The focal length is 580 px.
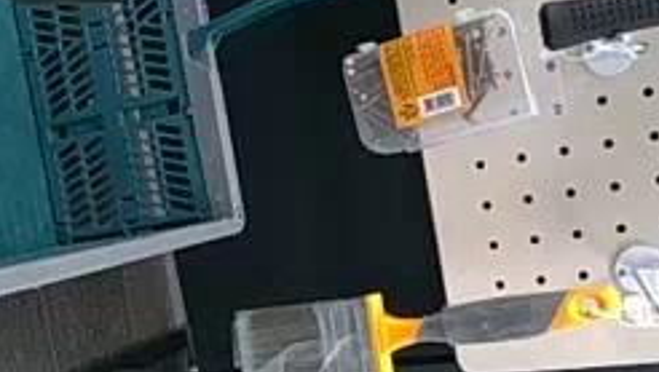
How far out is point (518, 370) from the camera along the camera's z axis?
1.460ft

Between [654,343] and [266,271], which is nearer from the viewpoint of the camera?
[654,343]

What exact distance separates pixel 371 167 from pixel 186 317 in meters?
0.24

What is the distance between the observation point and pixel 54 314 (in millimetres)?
486

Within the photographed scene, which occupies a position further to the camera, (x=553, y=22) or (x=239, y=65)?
(x=239, y=65)

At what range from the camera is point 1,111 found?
1.493 ft

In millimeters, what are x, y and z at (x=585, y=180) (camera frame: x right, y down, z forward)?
(192, -4, 417)

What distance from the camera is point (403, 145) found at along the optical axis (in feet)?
1.23

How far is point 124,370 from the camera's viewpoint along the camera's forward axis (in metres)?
0.53

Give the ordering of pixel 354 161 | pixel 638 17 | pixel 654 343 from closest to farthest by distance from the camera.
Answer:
pixel 638 17 < pixel 654 343 < pixel 354 161

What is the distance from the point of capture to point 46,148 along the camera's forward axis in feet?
1.56

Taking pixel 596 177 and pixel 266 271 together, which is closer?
pixel 596 177

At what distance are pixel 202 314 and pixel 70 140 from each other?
20.8 cm

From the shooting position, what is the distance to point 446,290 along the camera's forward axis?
46.7 centimetres

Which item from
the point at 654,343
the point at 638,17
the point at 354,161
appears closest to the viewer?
the point at 638,17

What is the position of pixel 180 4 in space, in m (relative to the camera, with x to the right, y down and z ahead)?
(-0.100, -0.125, 0.416)

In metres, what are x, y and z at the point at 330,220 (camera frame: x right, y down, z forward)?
(0.003, 0.031, 0.519)

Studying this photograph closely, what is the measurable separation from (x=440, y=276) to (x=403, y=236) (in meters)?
0.05

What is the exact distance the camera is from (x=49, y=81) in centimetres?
46.6

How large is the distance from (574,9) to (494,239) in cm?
20.2

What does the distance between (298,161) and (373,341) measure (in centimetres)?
19.7

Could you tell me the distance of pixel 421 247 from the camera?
49.3cm

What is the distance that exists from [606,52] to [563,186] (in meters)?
0.10
